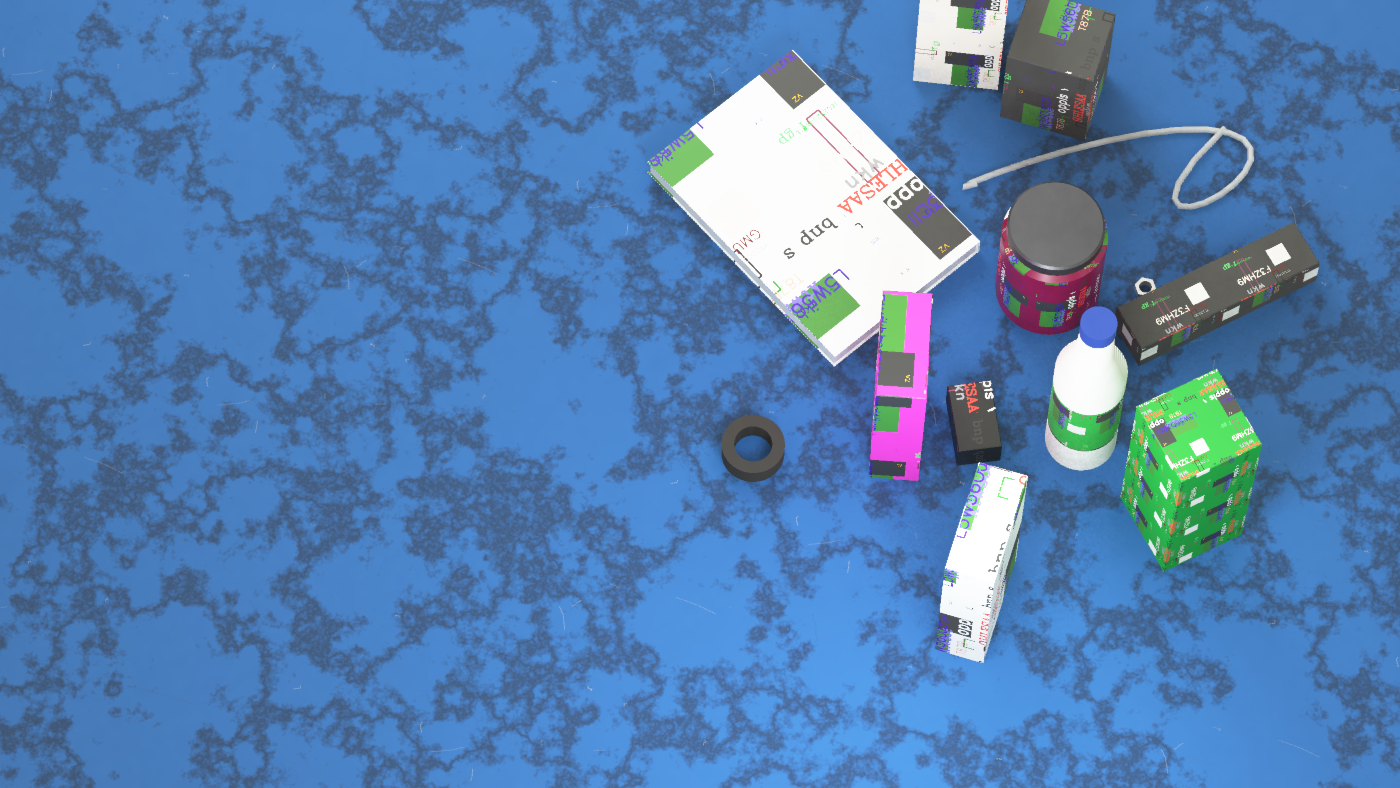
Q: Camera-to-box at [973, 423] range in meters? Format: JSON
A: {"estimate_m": 5.26}
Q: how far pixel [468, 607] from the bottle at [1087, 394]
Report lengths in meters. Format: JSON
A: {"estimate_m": 0.54}
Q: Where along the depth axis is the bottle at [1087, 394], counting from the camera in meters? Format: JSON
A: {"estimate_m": 5.14}
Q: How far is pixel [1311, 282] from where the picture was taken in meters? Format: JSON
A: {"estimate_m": 5.34}
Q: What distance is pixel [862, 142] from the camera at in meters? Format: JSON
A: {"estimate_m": 5.37}
